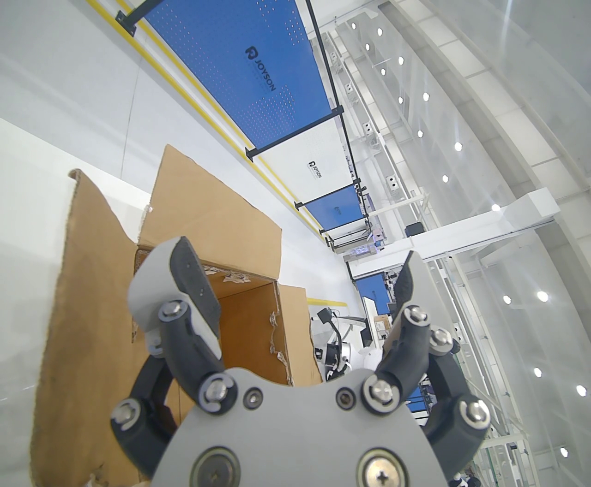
the surface at <379, 105> z distance from camera ... 7.26 m
the surface at <515, 51> observed depth ... 4.00 m
distance the surface at <379, 105> to the surface at <291, 217> ... 6.42 m
the surface at <500, 132> camera depth ... 4.69 m
closest to lens, the surface at <216, 220> or the surface at <291, 217> ... the surface at <216, 220>
front-most of the surface at <509, 208>, the surface at <496, 341> ... the surface at <509, 208>
Euclidean the surface at <496, 341>–the surface at <509, 208> ... 3.76 m
measured distance the surface at <500, 132> to the surface at <515, 51> ... 1.67 m
